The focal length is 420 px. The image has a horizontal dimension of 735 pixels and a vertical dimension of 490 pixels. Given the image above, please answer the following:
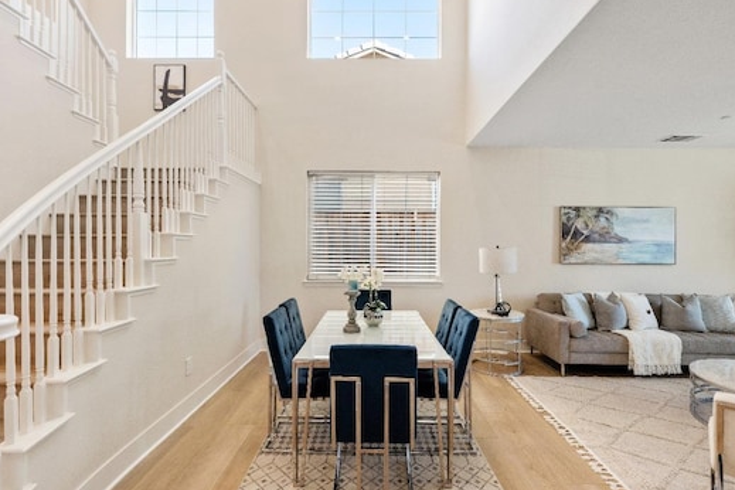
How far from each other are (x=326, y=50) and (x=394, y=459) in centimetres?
469

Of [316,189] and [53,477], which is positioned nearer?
[53,477]

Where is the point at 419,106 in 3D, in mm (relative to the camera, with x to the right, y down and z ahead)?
(646, -1690, 5212)

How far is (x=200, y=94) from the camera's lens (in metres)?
3.43

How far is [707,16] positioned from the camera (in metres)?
2.15

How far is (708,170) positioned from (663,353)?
8.39 feet

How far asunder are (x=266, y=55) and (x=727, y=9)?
4490 millimetres

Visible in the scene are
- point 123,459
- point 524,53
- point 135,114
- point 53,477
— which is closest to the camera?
point 53,477

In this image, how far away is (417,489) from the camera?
2.30 meters

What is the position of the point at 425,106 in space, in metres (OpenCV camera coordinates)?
(0.72, -1.69, 5.21)

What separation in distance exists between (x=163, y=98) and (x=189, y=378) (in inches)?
138

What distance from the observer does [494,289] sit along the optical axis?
5155 millimetres

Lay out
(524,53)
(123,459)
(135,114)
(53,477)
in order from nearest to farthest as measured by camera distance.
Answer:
(53,477) → (123,459) → (524,53) → (135,114)

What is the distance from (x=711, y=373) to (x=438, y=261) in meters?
2.82

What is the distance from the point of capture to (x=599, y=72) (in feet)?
9.50

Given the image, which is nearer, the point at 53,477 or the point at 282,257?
the point at 53,477

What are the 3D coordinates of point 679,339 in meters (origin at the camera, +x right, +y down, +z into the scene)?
(3.17, 0.96, 4.19)

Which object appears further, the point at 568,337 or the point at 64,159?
the point at 568,337

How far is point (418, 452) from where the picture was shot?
2.71 meters

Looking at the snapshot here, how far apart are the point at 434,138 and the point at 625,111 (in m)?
2.09

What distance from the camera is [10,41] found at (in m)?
2.82

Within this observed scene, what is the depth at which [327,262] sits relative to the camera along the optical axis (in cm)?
524

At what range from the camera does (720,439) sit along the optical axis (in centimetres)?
183
